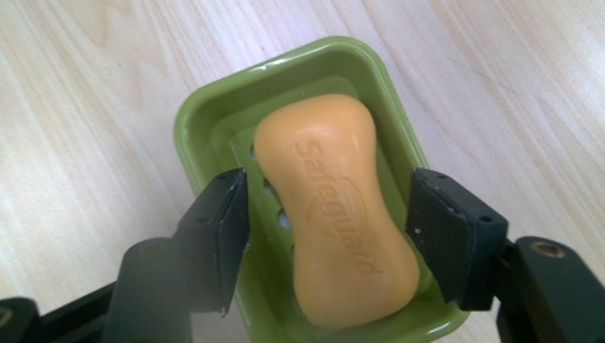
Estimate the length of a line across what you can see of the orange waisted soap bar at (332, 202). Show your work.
Real span ≈ 8.8 cm
Edge pixels: (301, 102), (369, 321)
Apparent span = sqrt((369 - 301)^2 + (321 - 102)^2) = 229 px
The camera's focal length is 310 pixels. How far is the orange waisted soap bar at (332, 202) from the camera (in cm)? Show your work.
Depth = focal length * real span / apparent span = 310 * 8.8 / 229 = 11.9 cm
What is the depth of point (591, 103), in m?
0.16
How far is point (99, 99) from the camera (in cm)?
16.1
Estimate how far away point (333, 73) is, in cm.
14.8
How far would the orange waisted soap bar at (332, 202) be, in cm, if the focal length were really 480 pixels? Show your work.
Depth = focal length * real span / apparent span = 480 * 8.8 / 229 = 18.4 cm
